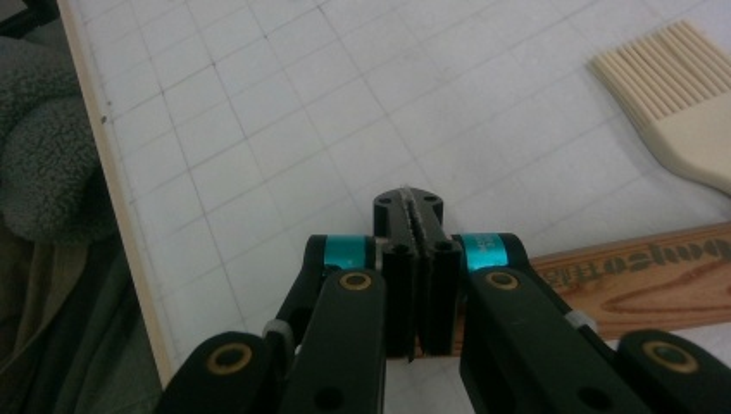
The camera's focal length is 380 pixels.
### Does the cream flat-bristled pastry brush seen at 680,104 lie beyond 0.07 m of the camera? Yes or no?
yes

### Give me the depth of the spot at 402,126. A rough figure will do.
0.13 m

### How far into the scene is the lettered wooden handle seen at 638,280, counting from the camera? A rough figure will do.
0.08 m

